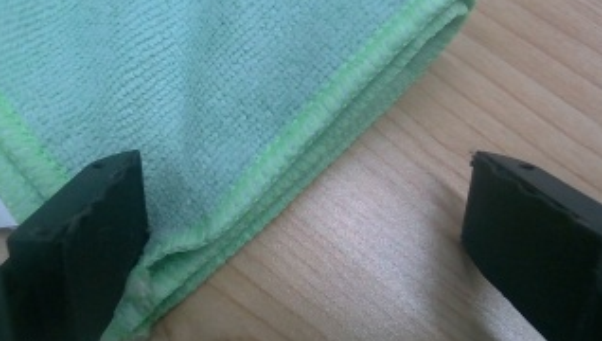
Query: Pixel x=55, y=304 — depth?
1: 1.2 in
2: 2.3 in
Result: 2
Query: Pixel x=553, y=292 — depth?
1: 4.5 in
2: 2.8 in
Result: 2
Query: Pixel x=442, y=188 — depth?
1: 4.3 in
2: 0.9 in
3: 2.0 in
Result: 1
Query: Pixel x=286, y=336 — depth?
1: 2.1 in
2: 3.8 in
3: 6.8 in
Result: 2
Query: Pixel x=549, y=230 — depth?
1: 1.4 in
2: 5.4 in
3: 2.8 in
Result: 3
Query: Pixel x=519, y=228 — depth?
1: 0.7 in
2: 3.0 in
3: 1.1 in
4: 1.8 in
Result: 2
